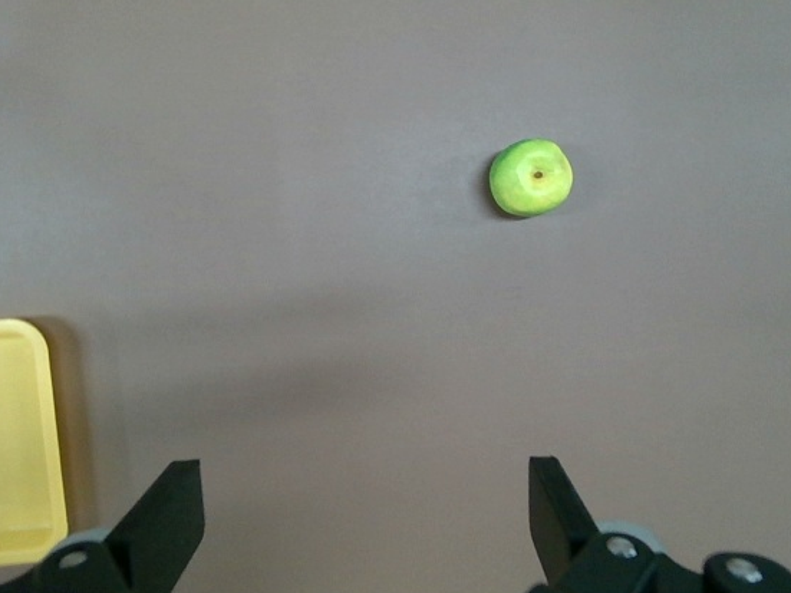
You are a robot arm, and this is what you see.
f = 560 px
**My fingers need to get to the apple seen at 531,178. Left or right, up or down, forward or back, by how much each, in centimetres?**
right 14.3, up 10.1 and forward 40.0

